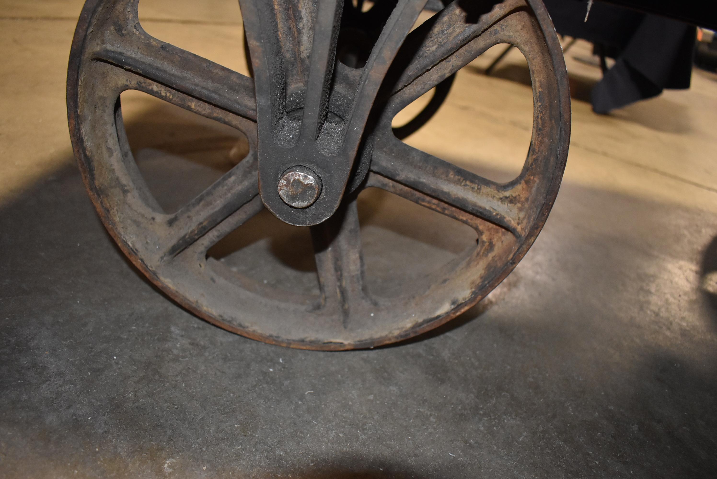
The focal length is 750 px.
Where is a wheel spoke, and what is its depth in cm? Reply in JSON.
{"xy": [448, 183], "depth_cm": 51.6}
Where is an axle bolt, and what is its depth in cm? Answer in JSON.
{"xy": [299, 187], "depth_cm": 44.6}
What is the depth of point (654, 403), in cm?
58.3
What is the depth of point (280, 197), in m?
0.453
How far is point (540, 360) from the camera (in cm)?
60.2
